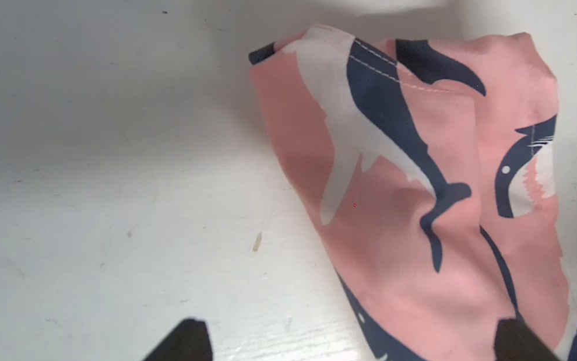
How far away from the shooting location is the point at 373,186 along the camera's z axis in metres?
0.140

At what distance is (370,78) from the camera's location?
0.132m

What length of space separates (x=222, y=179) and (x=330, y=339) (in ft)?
0.285

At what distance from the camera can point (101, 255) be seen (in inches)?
6.90

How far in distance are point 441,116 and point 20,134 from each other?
0.516ft

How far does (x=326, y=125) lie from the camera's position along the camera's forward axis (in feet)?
0.456

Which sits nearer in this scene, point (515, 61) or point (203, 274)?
point (515, 61)

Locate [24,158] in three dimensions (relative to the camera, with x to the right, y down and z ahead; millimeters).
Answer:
(-97, -10, 166)

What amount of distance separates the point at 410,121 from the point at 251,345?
117 mm

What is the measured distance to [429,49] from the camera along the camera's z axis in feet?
0.485

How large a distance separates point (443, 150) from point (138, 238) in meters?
0.126

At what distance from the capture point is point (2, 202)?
16.7 centimetres

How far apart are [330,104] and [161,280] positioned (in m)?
0.100

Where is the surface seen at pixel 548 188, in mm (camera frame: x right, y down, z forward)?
(137, 5, 190)

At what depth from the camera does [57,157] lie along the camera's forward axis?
0.168 m

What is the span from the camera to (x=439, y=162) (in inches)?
5.47

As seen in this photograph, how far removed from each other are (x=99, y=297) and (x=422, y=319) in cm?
12.5

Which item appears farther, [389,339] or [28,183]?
[28,183]

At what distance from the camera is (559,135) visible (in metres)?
0.206

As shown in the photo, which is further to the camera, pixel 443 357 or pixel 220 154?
pixel 220 154

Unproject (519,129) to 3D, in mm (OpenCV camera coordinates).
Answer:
(109, -22, 169)
